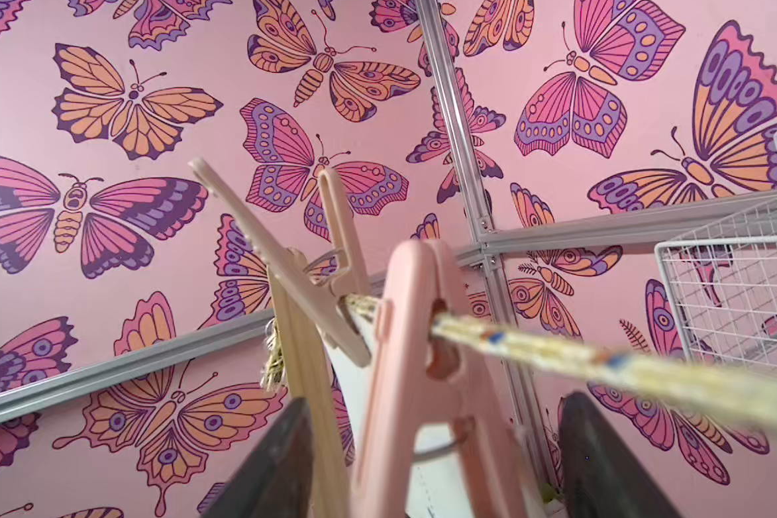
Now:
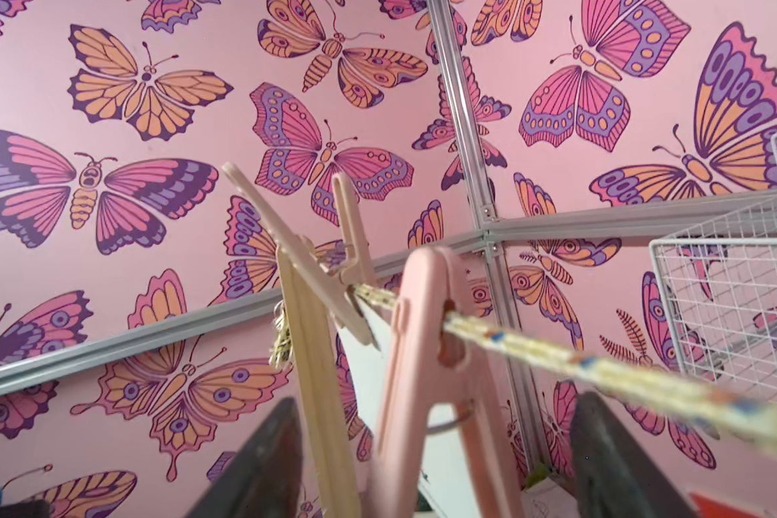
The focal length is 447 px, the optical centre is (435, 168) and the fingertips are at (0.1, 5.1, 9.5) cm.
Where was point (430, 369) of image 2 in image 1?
[416, 379]
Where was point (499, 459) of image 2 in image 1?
[503, 484]
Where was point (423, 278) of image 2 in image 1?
[408, 275]
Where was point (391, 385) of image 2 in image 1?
[373, 399]
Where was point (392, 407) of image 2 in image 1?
[374, 422]
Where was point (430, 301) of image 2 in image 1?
[416, 300]
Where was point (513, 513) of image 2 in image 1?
out of view
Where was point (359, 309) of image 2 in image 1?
[352, 323]
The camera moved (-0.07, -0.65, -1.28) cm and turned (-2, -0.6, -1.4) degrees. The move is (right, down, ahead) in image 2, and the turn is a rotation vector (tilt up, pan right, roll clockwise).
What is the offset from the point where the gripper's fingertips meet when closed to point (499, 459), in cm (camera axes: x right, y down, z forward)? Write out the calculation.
Match in image 1: (503, 484)
Lens distortion: small
Without the rotation = (503, 484) rotated by (2, 0.6, 1.4) degrees = (499, 463)
Parallax in y = 463 - 459 = 4 px, too small to triangulate
Depth ≈ 8.8 cm
Right of the camera ≈ 1.3 cm
Down from the camera ≈ 5.4 cm
Offset = (right, down, depth) - fingertips = (1.3, 5.4, 8.8) - (0.1, 5.1, 9.5) = (1.2, 0.3, -0.7) cm
Between the fingers? yes
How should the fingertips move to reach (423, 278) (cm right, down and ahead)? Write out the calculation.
Match in image 1: (408, 275)
Lens distortion: small
Without the rotation = (408, 275) rotated by (2, 0.6, 1.4) degrees = (410, 258)
Parallax in y = 258 - 278 = -20 px
Pixels from centre = 258 - 168 = 90 px
Depth = (focal length * move down - pixels from centre * move ahead) / parallax = (447 * (-0.65) - 90 * (-1.28)) / (-20) = (-290.55 - (-115.2)) / (-20) = -175.35 / (-20) = 8.8 cm
Right of the camera ≈ -0.2 cm
Down from the camera ≈ 2.0 cm
Offset = (right, down, depth) - fingertips = (-0.2, 2.0, 8.8) - (0.1, 5.1, 9.5) = (-0.3, -3.1, -0.7) cm
Between the fingers? no
